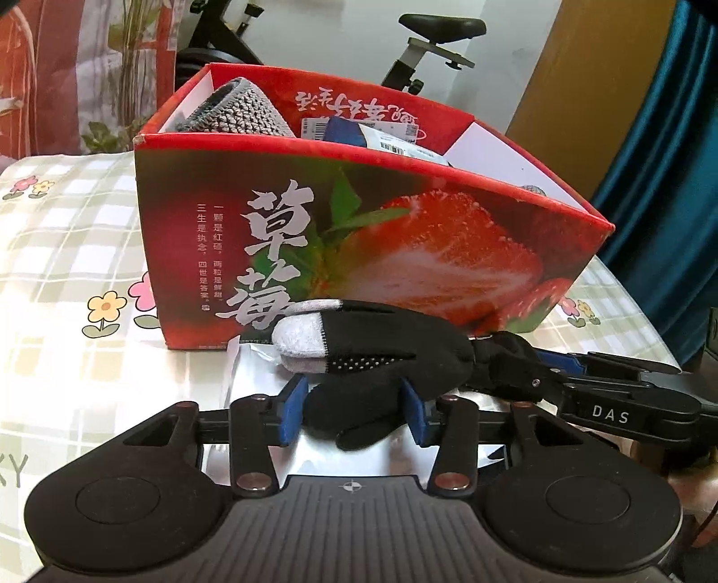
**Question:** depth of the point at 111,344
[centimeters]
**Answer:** 16.9 cm

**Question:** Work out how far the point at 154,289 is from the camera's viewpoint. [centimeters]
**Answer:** 14.3 cm

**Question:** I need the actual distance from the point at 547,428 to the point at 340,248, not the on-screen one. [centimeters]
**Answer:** 11.4 cm

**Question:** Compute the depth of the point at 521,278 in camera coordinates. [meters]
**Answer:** 0.211 m

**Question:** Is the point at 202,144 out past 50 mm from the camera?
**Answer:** yes

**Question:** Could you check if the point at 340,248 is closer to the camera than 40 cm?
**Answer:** yes

